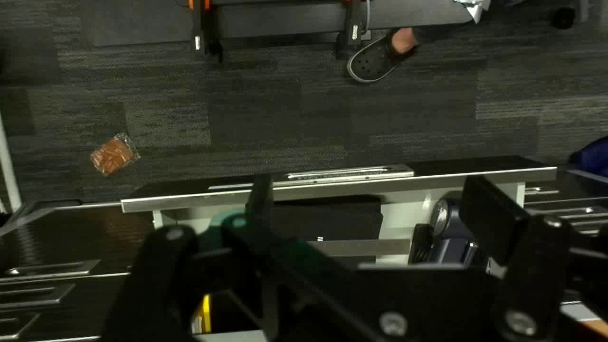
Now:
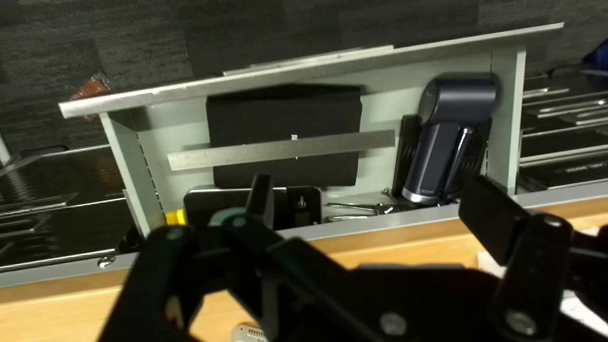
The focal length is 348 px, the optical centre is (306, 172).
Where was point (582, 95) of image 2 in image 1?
[572, 199]
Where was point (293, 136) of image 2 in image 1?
[319, 238]
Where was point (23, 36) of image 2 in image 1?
[58, 95]
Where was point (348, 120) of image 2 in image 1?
[369, 227]
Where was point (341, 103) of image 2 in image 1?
[363, 213]
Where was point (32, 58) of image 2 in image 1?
[62, 114]
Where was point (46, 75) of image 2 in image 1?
[72, 131]
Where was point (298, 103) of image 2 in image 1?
[326, 210]
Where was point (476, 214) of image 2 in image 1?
on the gripper
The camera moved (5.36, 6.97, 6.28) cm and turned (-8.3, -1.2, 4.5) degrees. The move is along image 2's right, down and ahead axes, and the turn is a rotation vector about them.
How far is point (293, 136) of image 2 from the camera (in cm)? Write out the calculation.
In image 1: (319, 238)
Lens distortion: small
Corrected for the turn = (319, 238) rotated by (8.3, 1.2, -4.5) degrees = (329, 185)
Disparity in y = 185 - 136 = 49 px
Pixels from centre = 185 - 172 = 13 px
Depth = (focal length · move down - pixels from centre · move ahead) / disparity = (348 · 6.97 - 13 · 6.28) / 49 = (2425.56 - 81.64) / 49 = 2343.92 / 49 = 47.8 cm
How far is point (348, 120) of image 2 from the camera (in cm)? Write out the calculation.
In image 1: (369, 227)
Lens distortion: small
Corrected for the turn = (369, 227) rotated by (8.3, 1.2, -4.5) degrees = (378, 171)
Disparity in y = 171 - 120 = 51 px
Pixels from centre = 171 - 172 = -1 px
Depth = (focal length · move down - pixels from centre · move ahead) / disparity = (348 · 6.97 - (-1) · 6.28) / 51 = (2425.56 - (-6.28)) / 51 = 2431.84 / 51 = 47.7 cm
